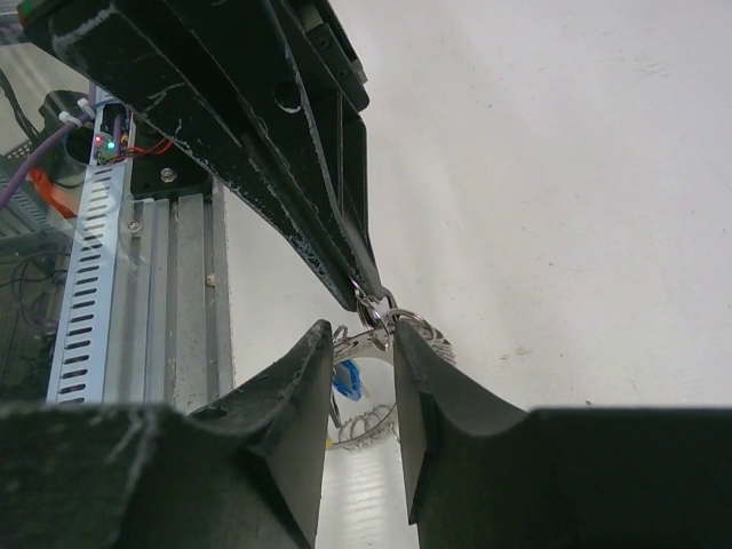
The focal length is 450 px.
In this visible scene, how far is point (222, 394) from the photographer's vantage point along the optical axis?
0.306 m

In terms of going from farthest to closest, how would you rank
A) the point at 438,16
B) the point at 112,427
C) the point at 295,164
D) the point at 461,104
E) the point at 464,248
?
the point at 438,16 → the point at 461,104 → the point at 464,248 → the point at 295,164 → the point at 112,427

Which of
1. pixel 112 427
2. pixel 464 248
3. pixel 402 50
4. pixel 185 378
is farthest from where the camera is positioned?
pixel 402 50

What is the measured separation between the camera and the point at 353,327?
0.328 meters

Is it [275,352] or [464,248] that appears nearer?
[275,352]

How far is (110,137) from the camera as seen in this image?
440 mm

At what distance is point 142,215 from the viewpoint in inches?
15.33

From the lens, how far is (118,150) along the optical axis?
0.430m

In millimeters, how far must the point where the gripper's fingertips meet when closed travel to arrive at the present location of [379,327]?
25

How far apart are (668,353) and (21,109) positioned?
2.664 ft

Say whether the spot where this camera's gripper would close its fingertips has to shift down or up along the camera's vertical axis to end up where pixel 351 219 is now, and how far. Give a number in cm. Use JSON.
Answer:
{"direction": "up", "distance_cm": 4.0}

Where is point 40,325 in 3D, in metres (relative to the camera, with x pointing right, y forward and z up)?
(-0.579, 0.779, -0.084)

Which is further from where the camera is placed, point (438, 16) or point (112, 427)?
point (438, 16)

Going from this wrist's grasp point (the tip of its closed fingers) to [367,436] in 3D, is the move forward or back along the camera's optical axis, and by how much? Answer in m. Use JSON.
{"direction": "forward", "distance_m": 0.138}

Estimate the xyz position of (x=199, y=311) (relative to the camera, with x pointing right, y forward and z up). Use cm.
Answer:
(-12.9, 34.1, -2.6)

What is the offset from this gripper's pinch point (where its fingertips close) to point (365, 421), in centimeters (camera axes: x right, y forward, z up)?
(0.0, 14.3, -7.7)

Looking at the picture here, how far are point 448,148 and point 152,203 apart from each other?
277 millimetres

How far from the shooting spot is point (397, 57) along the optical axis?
0.500 metres

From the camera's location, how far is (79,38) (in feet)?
0.350

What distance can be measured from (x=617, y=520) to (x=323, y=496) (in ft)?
0.885

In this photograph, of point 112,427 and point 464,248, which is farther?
point 464,248

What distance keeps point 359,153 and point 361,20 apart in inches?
17.43

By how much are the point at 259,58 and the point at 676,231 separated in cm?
38.4

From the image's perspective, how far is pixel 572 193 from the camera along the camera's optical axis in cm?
39.3

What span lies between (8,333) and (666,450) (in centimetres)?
98.9

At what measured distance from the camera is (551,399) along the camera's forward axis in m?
0.298

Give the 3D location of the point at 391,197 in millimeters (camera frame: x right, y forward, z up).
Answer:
(21, 393, 71)
